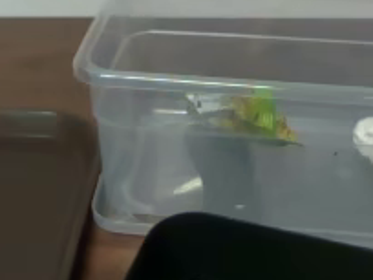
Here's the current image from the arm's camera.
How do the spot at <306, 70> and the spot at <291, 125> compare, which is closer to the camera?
spot at <291, 125>
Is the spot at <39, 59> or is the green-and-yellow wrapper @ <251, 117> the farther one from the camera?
spot at <39, 59>
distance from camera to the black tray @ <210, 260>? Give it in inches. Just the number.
12.2
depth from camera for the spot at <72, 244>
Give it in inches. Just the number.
13.0
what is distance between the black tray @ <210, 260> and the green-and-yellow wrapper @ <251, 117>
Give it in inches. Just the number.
3.0
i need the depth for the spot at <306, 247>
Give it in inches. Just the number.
11.4
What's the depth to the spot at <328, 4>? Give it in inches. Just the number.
14.9
